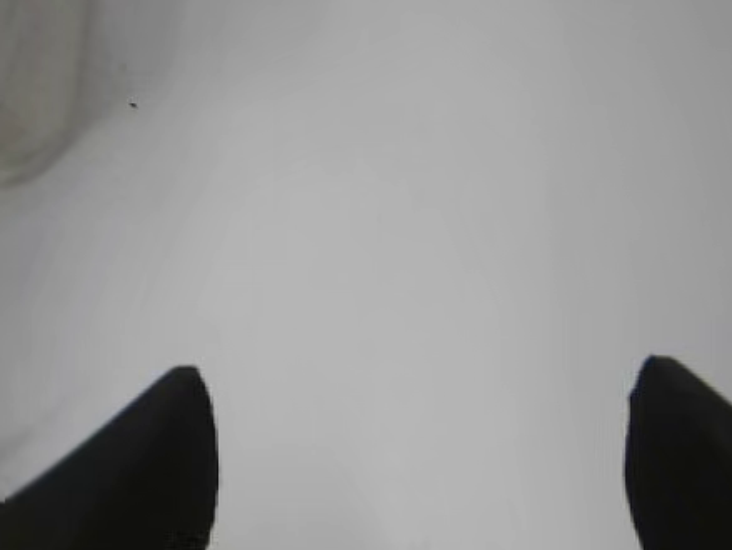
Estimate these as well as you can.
1. What is the Euclidean distance between the surface at (647,460) and the surface at (396,87) in inches? Number only.
13.5
2. quick q: the surface at (679,52) under 9 in from the cam? Answer yes or no.
no
3. Find the depth of the surface at (674,272). [inches] Number only.
16.1
